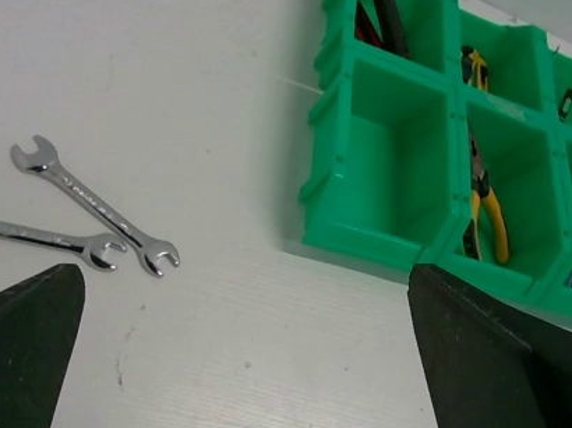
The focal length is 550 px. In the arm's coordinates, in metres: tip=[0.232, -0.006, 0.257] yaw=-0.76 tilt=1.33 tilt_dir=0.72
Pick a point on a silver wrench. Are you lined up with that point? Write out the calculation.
Silver wrench: at (89, 248)
Spot straight below the gripper: (128, 392)
Offset right in the image ≈ -0.040 m
Offset up in the image ≈ 0.101 m
Image right, in the arm's axes = (cos(yaw), sin(yaw)) = (cos(-0.76), sin(-0.76)) = (0.725, -0.689)
Image up, in the arm's axes = (-sin(yaw), cos(yaw)) = (0.689, 0.725)
Move = offset right * image right + offset up * image up = -0.040 * (0.725, -0.689) + 0.101 * (0.689, 0.725) = (0.041, 0.101) m
Target = tip + move = (0.232, -0.006) + (0.041, 0.101) = (0.273, 0.095) m
Length of the move = sqrt(0.041^2 + 0.101^2) = 0.109 m
Lined up (within 0.02 m)? 0.109 >= 0.02, so no
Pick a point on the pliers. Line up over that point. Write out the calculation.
Pliers: at (483, 194)
Spot straight below the gripper: (128, 392)
Offset right in the image ≈ 0.313 m
Offset up in the image ≈ 0.190 m
Image right, in the arm's axes = (cos(yaw), sin(yaw)) = (cos(-0.76), sin(-0.76)) = (0.725, -0.689)
Image up, in the arm's axes = (-sin(yaw), cos(yaw)) = (0.689, 0.725)
Move = offset right * image right + offset up * image up = 0.313 * (0.725, -0.689) + 0.190 * (0.689, 0.725) = (0.358, -0.078) m
Target = tip + move = (0.232, -0.006) + (0.358, -0.078) = (0.590, -0.084) m
Length of the move = sqrt(0.358^2 + (-0.078)^2) = 0.366 m
Lined up already (within 0.02 m)? 0.366 >= 0.02, so no
